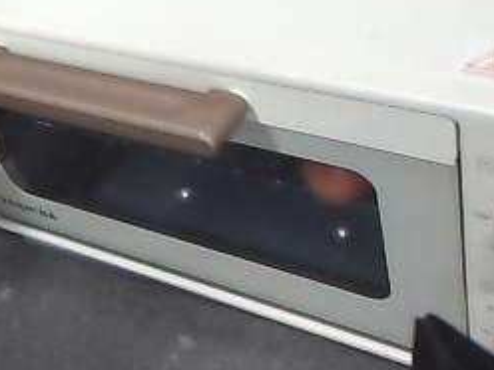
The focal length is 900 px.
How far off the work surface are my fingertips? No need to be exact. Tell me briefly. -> The drop is 307 millimetres.
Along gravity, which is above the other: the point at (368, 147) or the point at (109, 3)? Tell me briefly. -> It's the point at (109, 3).
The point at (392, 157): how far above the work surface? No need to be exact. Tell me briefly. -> Its height is 168 millimetres.
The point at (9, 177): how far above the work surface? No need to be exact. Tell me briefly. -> Its height is 73 millimetres.
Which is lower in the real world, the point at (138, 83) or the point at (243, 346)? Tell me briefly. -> The point at (243, 346) is lower.
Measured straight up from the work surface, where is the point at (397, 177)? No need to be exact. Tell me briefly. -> It's 157 millimetres up.
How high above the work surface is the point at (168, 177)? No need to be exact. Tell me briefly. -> Its height is 18 millimetres.
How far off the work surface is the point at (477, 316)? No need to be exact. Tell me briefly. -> It's 83 millimetres up.
